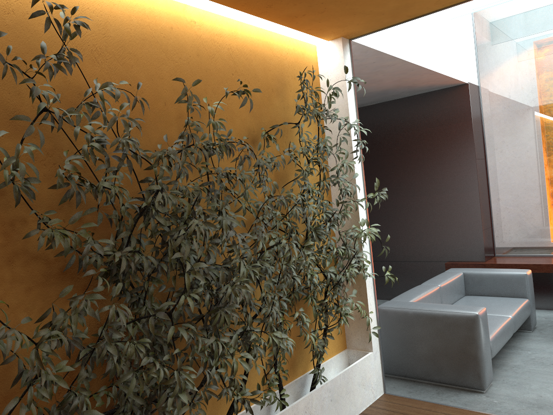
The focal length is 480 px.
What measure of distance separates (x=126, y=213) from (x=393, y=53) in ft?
11.0

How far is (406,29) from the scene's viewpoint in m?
4.93

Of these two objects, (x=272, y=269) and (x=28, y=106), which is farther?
(x=272, y=269)

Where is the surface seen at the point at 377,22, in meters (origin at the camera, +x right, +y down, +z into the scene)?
(0.77, -1.41, 3.65)

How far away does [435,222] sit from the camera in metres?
6.80

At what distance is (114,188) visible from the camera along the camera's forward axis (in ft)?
7.15

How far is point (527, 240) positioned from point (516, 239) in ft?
0.46

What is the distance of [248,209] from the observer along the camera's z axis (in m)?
3.16

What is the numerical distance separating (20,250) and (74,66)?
85cm

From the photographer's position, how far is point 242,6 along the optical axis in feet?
10.1

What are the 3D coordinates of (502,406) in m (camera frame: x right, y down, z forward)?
(1.72, 1.51, 3.64)

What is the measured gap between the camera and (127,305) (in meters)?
2.51

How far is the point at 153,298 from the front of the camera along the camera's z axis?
2417 mm

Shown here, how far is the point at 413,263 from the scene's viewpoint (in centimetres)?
707

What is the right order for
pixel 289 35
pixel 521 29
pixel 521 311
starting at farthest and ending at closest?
pixel 289 35 → pixel 521 29 → pixel 521 311

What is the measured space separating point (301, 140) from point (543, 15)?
458 centimetres

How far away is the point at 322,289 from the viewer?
3.89 meters

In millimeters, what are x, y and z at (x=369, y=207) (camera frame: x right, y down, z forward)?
(1438, -4, 7436)

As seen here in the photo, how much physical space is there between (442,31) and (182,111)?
4147mm

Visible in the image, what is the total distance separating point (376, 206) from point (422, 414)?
13.4 feet

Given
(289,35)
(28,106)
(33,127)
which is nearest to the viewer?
(33,127)

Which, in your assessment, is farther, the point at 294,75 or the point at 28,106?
the point at 294,75

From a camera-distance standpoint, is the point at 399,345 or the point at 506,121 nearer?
the point at 399,345
